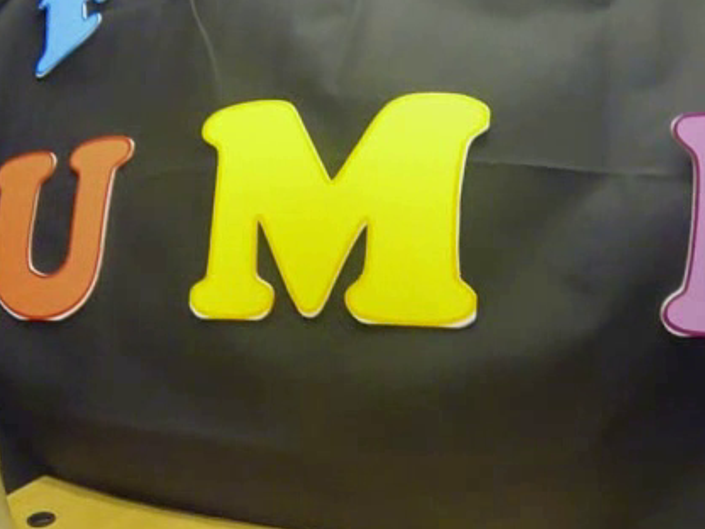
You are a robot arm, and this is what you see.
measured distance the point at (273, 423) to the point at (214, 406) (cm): 8.7
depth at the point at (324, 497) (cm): 65.3
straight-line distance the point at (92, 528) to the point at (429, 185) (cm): 73.4
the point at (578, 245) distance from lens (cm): 54.3
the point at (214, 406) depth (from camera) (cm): 66.7
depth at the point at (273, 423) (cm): 64.5
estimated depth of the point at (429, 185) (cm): 59.4
